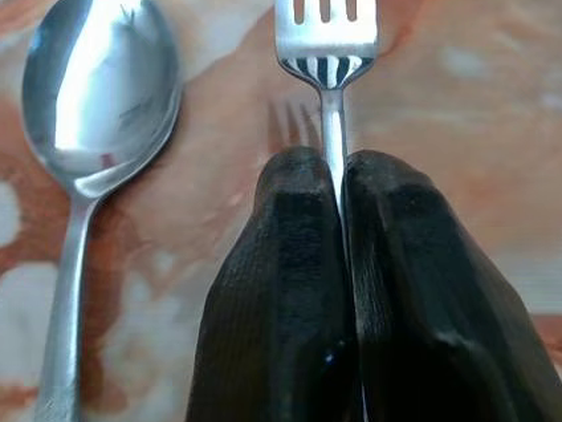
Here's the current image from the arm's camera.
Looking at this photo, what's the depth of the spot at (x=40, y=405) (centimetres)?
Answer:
About 10.5 centimetres.
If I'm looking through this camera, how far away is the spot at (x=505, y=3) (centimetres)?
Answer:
About 17.0 centimetres.
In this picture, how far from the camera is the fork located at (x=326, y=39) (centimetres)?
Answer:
About 13.7 centimetres.
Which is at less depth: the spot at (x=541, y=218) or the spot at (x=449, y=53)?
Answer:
The spot at (x=541, y=218).
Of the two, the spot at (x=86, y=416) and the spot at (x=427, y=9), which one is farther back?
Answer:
The spot at (x=427, y=9).
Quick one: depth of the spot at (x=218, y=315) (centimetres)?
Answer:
About 6.5 centimetres.
